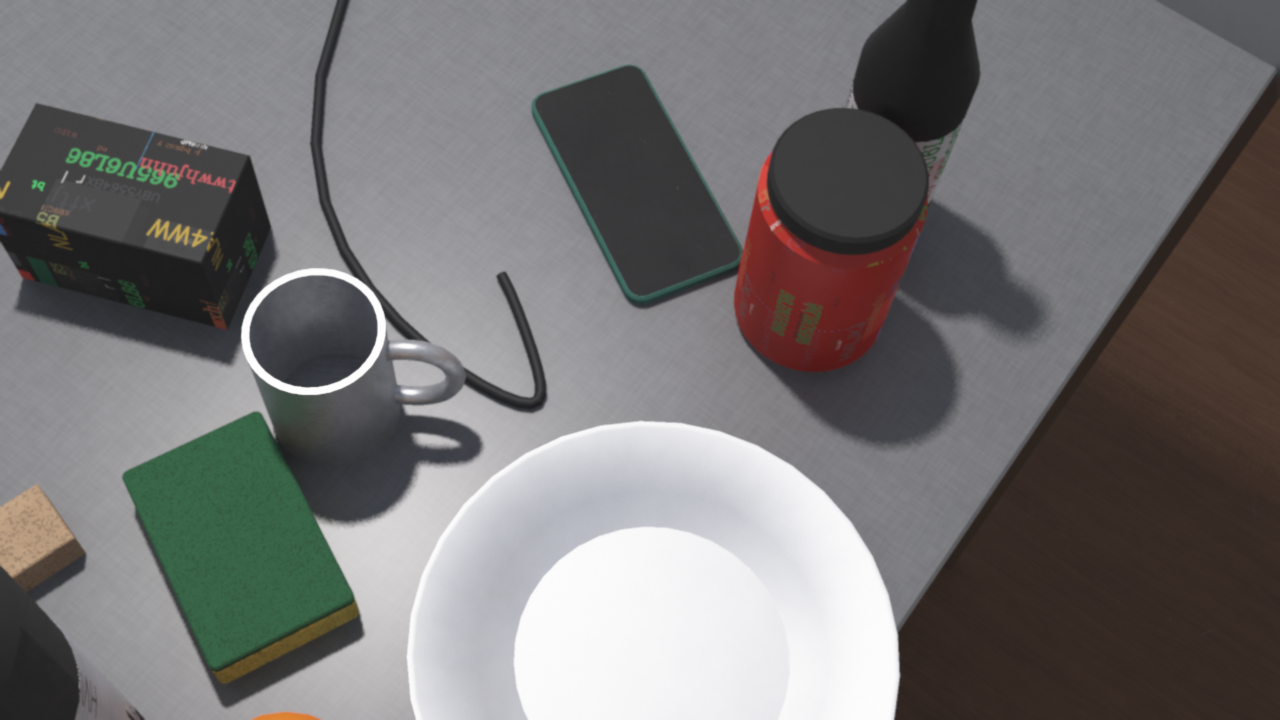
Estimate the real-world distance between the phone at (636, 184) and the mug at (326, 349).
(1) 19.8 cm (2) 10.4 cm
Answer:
1
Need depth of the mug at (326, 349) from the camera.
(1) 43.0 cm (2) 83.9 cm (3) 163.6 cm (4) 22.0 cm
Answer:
2
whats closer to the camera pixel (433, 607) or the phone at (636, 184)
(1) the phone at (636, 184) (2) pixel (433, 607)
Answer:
2
